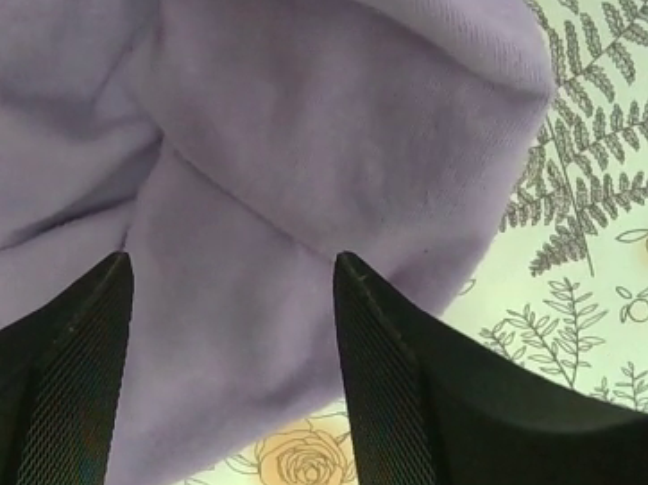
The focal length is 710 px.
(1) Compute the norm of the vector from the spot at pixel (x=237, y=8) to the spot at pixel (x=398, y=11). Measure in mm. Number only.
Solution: 41
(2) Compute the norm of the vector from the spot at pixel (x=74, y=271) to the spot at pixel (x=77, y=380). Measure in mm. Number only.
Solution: 95
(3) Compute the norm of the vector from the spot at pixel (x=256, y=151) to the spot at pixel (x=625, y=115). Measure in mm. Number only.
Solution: 96
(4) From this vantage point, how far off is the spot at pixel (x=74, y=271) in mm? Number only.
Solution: 185
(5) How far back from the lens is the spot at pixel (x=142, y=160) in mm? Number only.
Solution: 176
